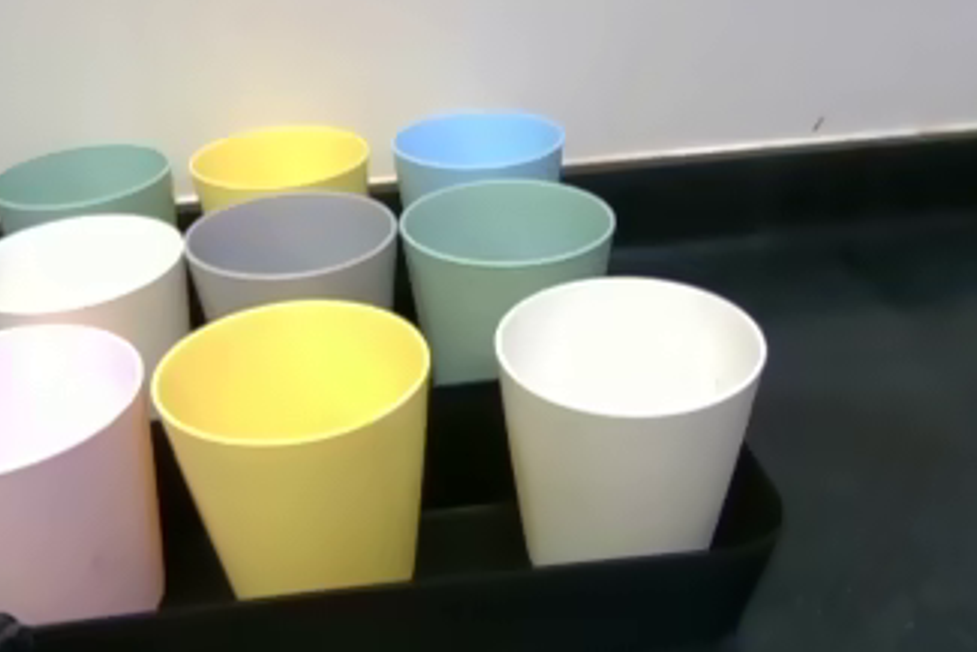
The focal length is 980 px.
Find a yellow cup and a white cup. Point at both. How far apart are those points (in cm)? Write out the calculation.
Yellow cup: pixel (293, 386), depth ≈ 29.7 cm
White cup: pixel (632, 356), depth ≈ 29.8 cm
Gap in the image plane ≈ 10.4 cm
Depth gap = 29.8 − 29.7 = 0.1 cm
Distance = √(gap in the image plane² + depth gap²) = √(10.4² + 0.1²) = 10.4 cm
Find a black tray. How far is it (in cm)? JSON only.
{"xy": [485, 614], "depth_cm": 27.0}
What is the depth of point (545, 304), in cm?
29.1
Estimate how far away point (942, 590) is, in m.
0.30
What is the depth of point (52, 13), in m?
0.41
